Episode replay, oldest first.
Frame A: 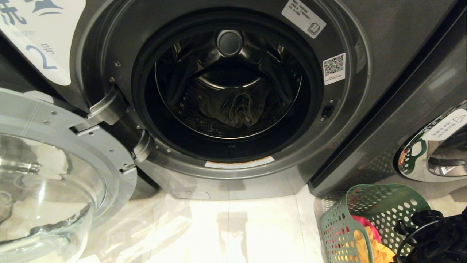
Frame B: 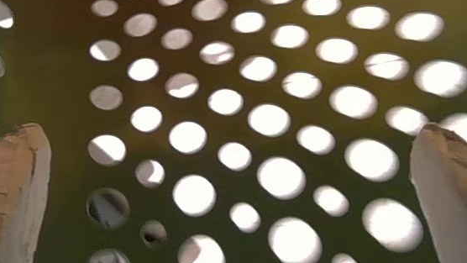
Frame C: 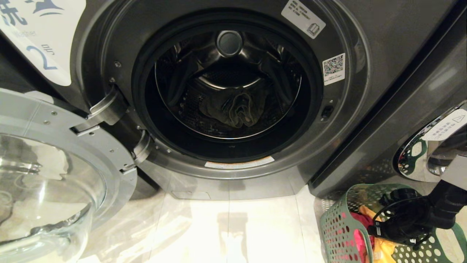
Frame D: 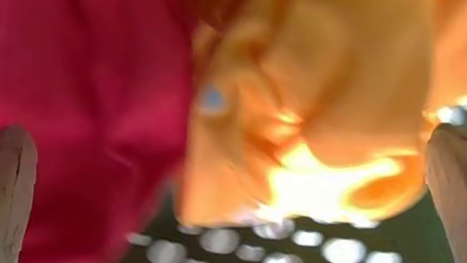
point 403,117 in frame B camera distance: 250 mm
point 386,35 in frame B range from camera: 273 mm
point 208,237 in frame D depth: 365 mm
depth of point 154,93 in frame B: 274 mm
